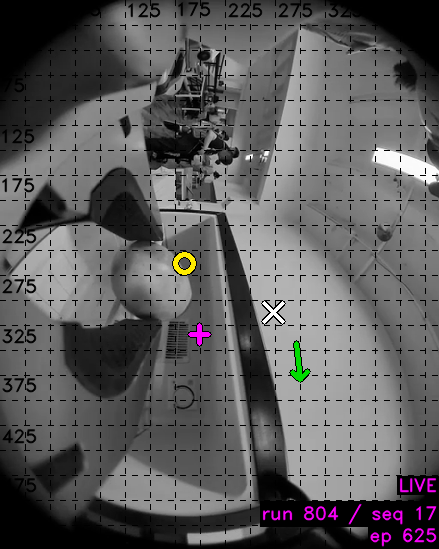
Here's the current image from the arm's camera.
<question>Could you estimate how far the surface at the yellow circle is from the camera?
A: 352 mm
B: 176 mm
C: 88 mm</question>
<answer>A</answer>
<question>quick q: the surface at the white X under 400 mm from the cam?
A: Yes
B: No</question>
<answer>B</answer>
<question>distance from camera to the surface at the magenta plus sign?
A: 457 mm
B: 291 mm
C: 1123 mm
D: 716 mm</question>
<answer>B</answer>
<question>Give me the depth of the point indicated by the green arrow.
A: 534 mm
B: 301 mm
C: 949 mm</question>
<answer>A</answer>
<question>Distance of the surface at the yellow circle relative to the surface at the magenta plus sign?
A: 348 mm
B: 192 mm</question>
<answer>B</answer>
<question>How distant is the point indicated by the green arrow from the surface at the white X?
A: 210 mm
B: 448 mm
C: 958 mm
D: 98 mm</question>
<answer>B</answer>
